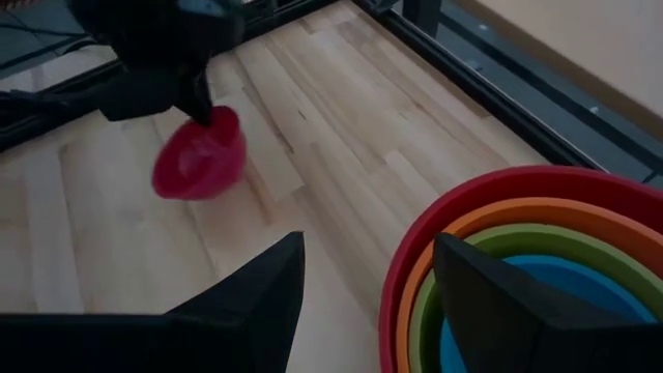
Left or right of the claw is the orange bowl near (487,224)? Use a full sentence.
To center on the orange bowl near (487,224), the arm must translate right.

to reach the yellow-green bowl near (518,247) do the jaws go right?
yes

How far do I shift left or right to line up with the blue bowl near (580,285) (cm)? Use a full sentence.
To be in line with the blue bowl near (580,285), the fingertips should slide 17.7 centimeters right.

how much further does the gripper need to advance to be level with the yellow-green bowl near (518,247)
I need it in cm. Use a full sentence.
For the fingertips to be even with the yellow-green bowl near (518,247), the arm must advance 13.8 centimeters.

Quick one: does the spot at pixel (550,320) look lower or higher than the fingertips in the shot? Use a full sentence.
In the shot, the spot at pixel (550,320) appears lower than the fingertips.

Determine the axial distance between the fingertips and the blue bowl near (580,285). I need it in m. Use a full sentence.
The gripper's remaining advance to be level with the blue bowl near (580,285) is 0.118 meters.

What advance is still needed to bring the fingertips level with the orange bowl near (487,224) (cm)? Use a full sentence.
The orange bowl near (487,224) lies ahead of the gripper tips, along the gripper axis, by 14.4 centimeters.

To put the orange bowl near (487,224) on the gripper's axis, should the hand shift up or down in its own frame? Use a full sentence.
To aim directly at the orange bowl near (487,224), the end effector must shift, in its own frame, down.

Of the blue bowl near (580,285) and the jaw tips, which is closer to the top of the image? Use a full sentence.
The jaw tips are closer to the top edge than the blue bowl near (580,285).

